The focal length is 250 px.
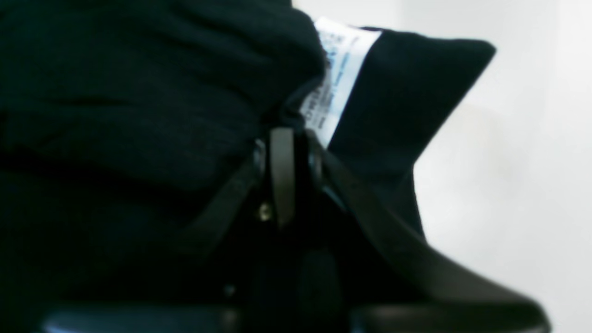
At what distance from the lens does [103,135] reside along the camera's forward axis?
0.113 metres

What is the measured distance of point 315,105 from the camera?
12.0 cm

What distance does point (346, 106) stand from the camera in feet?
0.395

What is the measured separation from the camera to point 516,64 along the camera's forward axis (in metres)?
0.152

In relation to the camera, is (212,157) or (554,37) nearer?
(212,157)

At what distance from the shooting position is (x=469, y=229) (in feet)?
0.445

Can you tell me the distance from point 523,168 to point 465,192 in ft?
0.127

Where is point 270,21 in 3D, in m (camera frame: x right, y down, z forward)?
(-0.012, -0.070, 0.121)

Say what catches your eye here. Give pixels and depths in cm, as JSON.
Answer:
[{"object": "white care tag", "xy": [335, 78], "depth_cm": 12.1}]

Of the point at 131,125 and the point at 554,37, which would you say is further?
the point at 554,37

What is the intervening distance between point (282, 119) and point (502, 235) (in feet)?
0.438

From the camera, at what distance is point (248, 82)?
0.122 m

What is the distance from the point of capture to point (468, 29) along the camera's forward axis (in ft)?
0.502

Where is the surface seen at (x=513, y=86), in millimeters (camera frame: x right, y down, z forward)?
(129, -48, 149)

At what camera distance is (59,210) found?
4.40 inches

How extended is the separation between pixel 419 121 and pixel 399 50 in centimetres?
3.6

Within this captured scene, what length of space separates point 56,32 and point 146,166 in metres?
0.085
